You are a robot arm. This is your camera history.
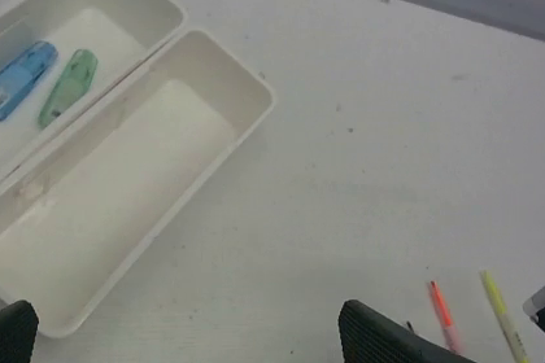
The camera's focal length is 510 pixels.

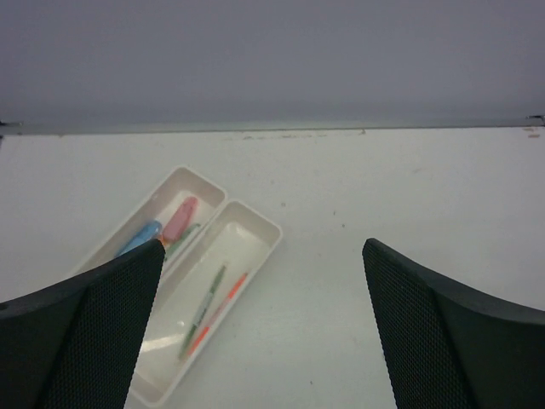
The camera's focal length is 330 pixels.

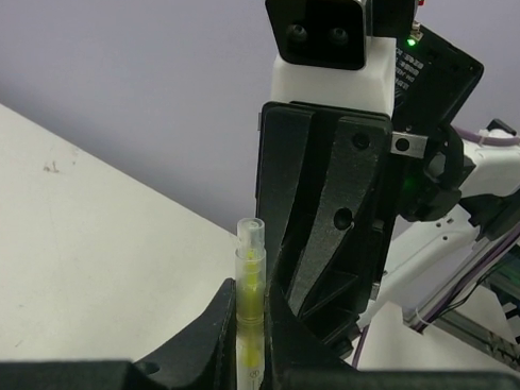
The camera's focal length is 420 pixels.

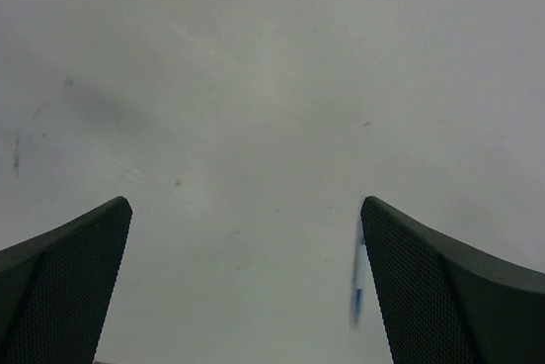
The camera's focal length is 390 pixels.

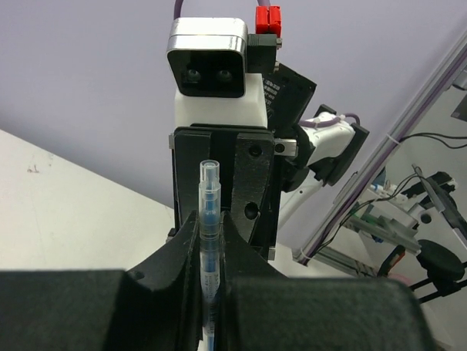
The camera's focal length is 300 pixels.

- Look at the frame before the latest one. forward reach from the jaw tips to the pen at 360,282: 8.5 centimetres
